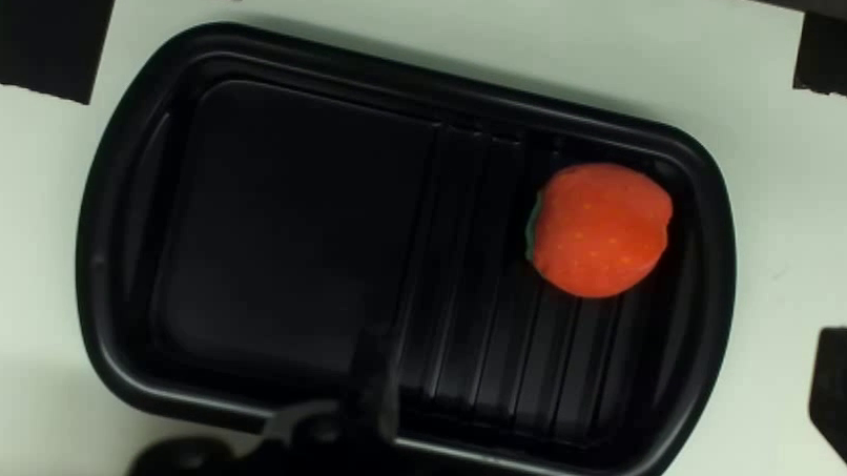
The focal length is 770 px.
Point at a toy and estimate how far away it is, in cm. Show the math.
Location: (601, 230)
Edge pixels: (530, 220), (668, 241)
Apparent size = √((668 - 530)² + (241 - 220)²) = 140 px
Physical size ≈ 5.2 cm
Depth = focal length · physical size / apparent size = 770 · 5.2 / 140 = 28.6 cm
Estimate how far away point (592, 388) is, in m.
0.332
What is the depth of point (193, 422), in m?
0.330
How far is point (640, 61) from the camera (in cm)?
33.3
